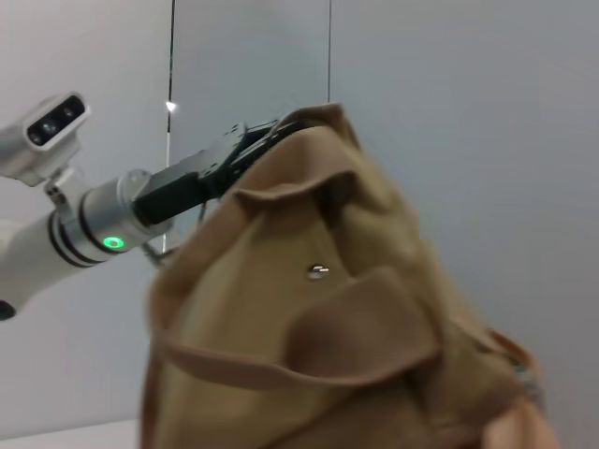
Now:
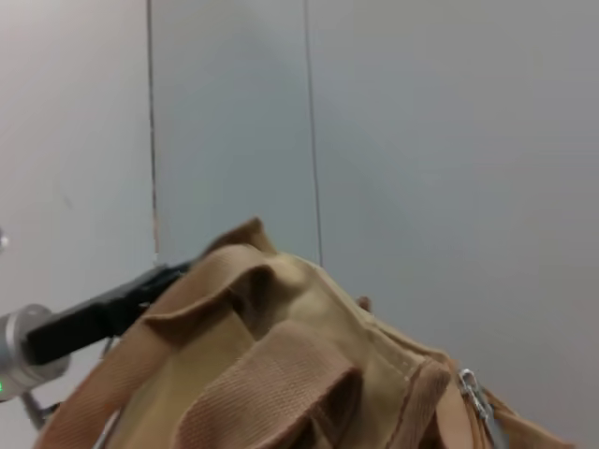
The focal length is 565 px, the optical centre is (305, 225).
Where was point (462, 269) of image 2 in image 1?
[458, 269]
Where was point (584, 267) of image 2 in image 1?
[573, 278]
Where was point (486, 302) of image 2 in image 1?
[477, 302]
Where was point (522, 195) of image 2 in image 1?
[521, 204]
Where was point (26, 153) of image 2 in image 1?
hidden
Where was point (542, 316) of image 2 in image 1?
[529, 320]
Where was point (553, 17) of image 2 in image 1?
[567, 37]
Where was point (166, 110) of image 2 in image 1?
[182, 89]
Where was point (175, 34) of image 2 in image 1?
[197, 14]
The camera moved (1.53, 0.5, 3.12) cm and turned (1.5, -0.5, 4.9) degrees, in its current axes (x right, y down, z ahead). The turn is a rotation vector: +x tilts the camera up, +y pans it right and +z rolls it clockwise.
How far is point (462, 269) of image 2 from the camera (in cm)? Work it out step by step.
Match in image 1: (458, 269)
Lens distortion: small
Without the rotation = (458, 269) rotated by (-1.5, 0.5, -4.9) degrees = (467, 271)
Disparity in x = 467 - 462 = 5 px, too small to triangulate
Estimated depth ~ 65.0 cm
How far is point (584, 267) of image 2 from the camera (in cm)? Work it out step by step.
Match in image 1: (573, 278)
Lens distortion: small
Without the rotation = (573, 278) rotated by (-1.5, 0.5, -4.9) degrees = (584, 270)
Disparity in y = 270 - 267 = 3 px, too small to triangulate
Estimated depth ~ 56.6 cm
